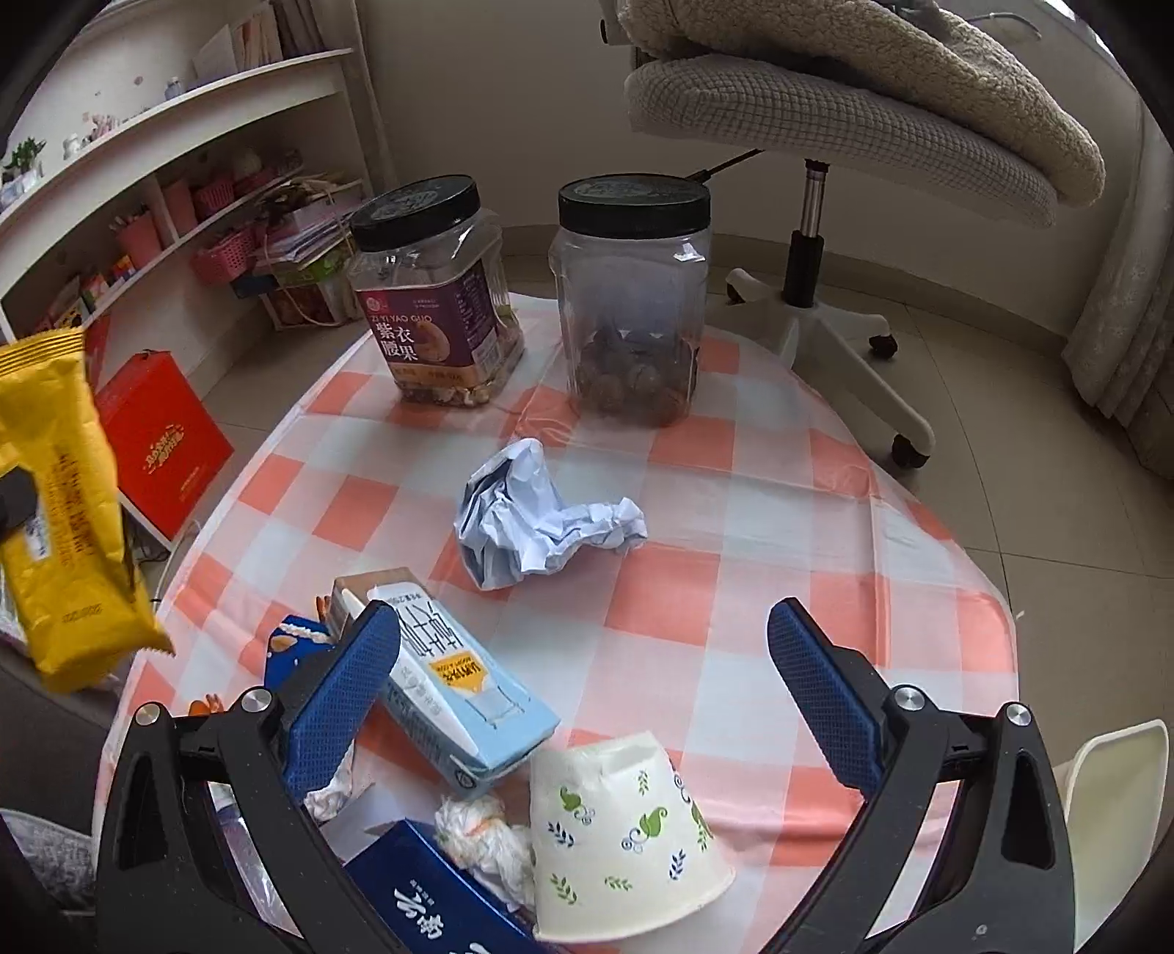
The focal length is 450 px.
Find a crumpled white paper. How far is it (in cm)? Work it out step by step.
Location: (536, 514)
Edges: (522, 439), (562, 568)
Size in the image = √((562 − 522)² + (568 − 439)²) = 135 px
True size ≈ 6.7 cm
Depth = focal length × true size / size in the image = 450 × 6.7 / 135 = 22.3 cm
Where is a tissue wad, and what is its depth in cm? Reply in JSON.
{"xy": [485, 830], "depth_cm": 14.4}
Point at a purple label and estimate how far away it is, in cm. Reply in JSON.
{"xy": [441, 309], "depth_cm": 27.6}
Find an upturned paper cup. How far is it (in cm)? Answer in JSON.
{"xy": [621, 830], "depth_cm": 12.4}
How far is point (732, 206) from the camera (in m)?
0.94
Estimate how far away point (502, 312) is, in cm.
34.2
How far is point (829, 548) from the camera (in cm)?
24.6
